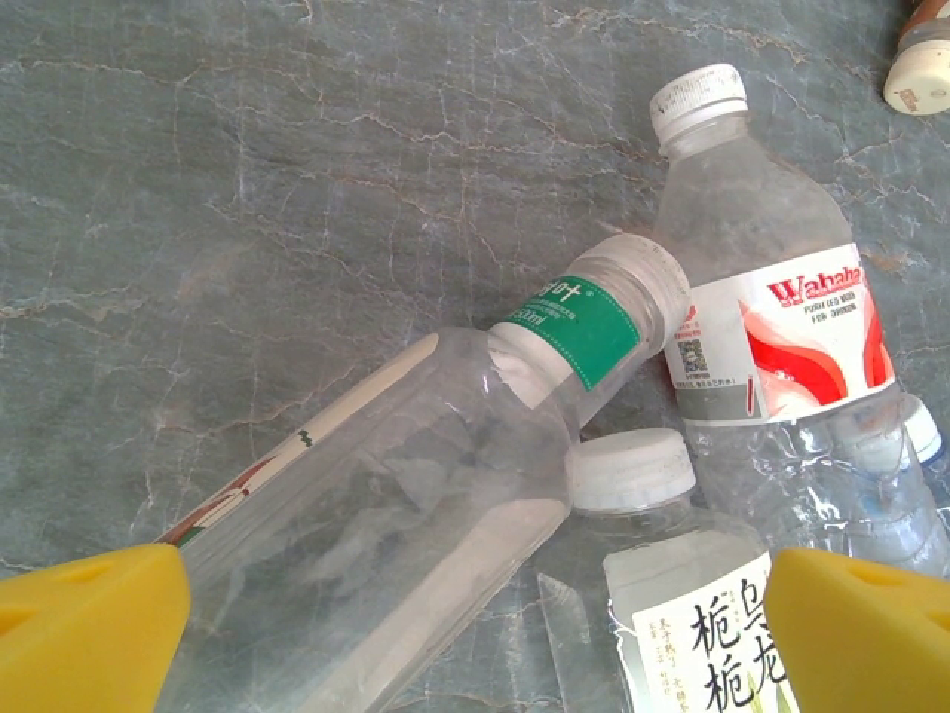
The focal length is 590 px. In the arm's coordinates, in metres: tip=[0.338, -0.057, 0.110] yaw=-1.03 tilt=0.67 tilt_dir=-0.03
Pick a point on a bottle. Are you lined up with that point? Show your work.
Bottle: at (354, 550)
Where the gripper would land if lowered straight down: (399, 526)
Gap right in the picture ≈ -0.010 m
Gap up in the picture ≈ -0.005 m
Picture right, in the arm's axes = (cos(yaw), sin(yaw)) = (cos(-1.03), sin(-1.03)) = (0.515, -0.857)
Picture up, in the arm's axes = (-sin(yaw), cos(yaw)) = (0.857, 0.515)
Move = gap right × picture right + gap up × picture up = -0.010 × (0.515, -0.857) + (-0.005) × (0.857, 0.515) = (-0.009, 0.006) m
Target = tip + move = (0.338, -0.057) + (-0.009, 0.006) = (0.329, -0.051) m
Distance to move = √((-0.009)² + 0.006²) = 0.011 m
Lined up (within 0.02 m)? 0.011 < 0.02, so yes
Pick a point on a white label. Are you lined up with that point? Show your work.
White label: at (780, 342)
Where the gripper would land if lowered straight down: (399, 526)
Gap right in the picture ≈ 0.122 m
Gap up in the picture ≈ 0.047 m
Picture right, in the arm's axes = (cos(yaw), sin(yaw)) = (cos(-1.03), sin(-1.03)) = (0.515, -0.857)
Picture up, in the arm's axes = (-sin(yaw), cos(yaw)) = (0.857, 0.515)
Move = gap right × picture right + gap up × picture up = 0.122 × (0.515, -0.857) + 0.047 × (0.857, 0.515) = (0.103, -0.080) m
Target = tip + move = (0.338, -0.057) + (0.103, -0.080) = (0.441, -0.137) m
Distance to move = √(0.103² + (-0.080)²) = 0.130 m
Lined up (within 0.02 m)? 0.130 ≥ 0.02, so no
